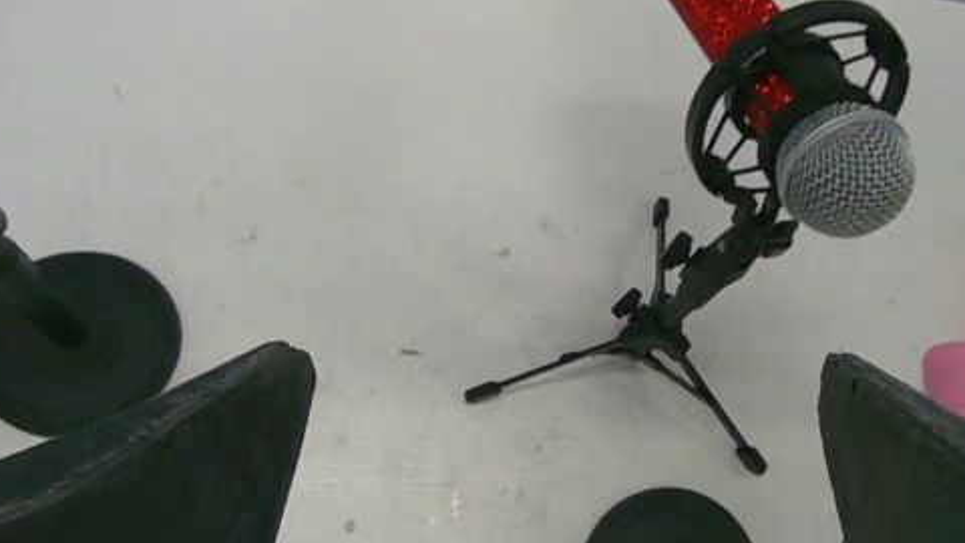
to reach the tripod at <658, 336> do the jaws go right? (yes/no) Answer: yes
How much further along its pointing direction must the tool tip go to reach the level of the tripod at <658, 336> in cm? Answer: I'd say 21.8 cm.
